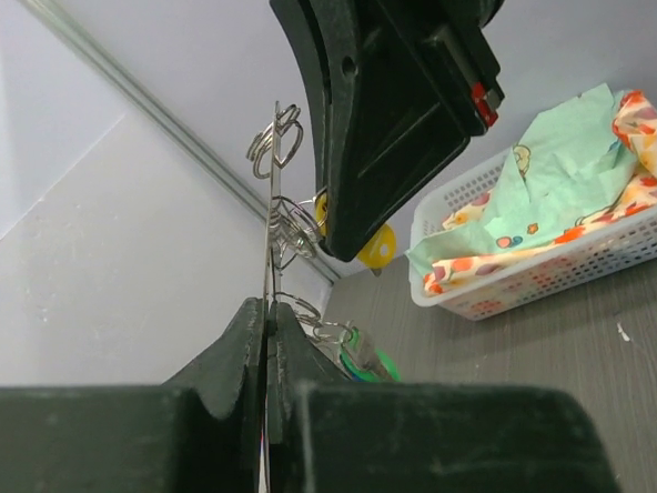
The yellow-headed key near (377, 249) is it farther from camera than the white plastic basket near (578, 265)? no
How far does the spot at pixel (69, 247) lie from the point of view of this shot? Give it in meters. That's 0.728 meters.
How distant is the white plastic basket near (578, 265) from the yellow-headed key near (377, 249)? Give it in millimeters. ~488 millimeters
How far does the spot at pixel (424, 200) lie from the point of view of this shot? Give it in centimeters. Approximately 86.7 centimeters.
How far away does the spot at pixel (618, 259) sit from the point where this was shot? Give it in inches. Its depth is about 24.4 inches.
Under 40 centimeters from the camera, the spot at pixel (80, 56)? no
